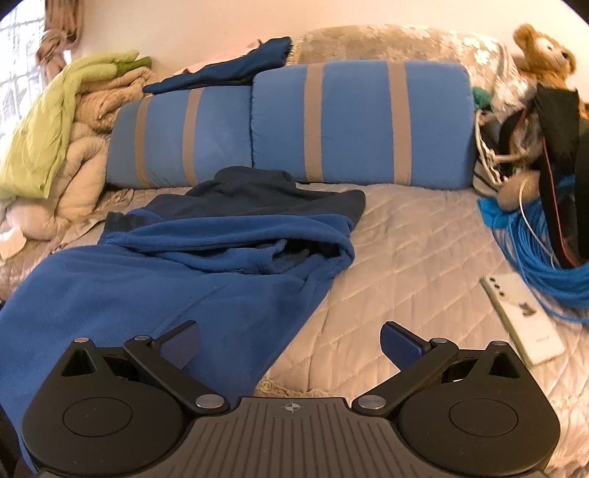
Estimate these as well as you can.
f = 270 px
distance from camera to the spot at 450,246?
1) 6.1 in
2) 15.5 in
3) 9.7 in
2
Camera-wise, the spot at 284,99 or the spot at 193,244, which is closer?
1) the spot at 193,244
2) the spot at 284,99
1
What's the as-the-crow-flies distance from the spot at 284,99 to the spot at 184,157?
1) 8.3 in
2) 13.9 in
2
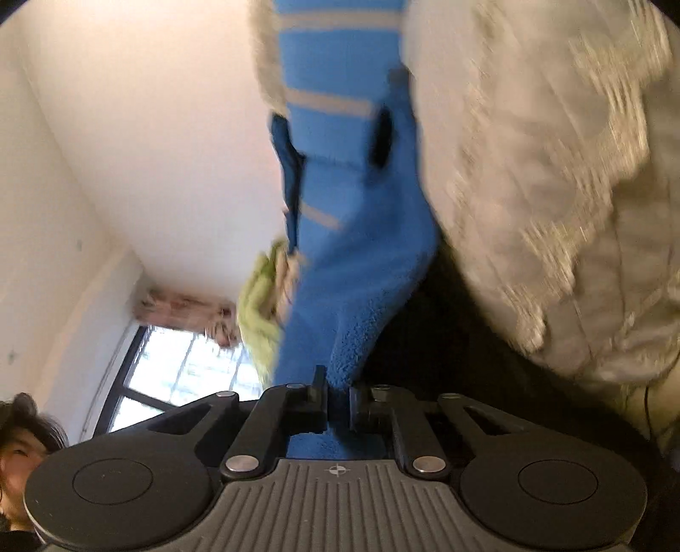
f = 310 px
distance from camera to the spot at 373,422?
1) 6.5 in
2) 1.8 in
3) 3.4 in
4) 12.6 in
3
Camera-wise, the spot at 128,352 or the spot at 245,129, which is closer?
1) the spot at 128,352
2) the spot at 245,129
2
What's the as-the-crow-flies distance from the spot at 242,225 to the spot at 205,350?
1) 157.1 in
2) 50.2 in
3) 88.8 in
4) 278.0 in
2
